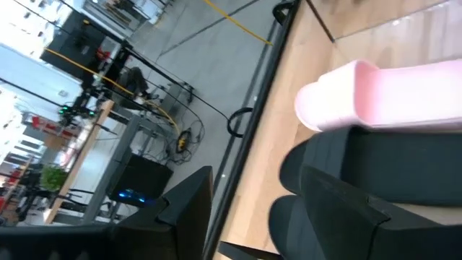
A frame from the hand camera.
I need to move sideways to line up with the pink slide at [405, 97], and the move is 20.3 centimetres to the right.
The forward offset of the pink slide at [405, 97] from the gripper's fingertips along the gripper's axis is 18.9 centimetres.
